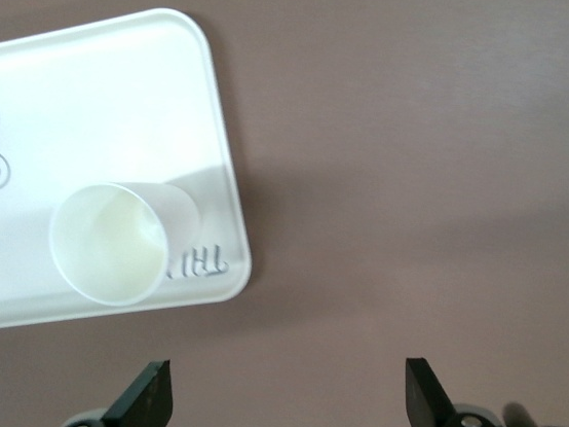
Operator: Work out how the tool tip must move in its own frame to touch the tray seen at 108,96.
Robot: 14.6 cm left, then 13.8 cm up, then 15.8 cm forward.
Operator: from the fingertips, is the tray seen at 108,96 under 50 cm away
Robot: Yep.
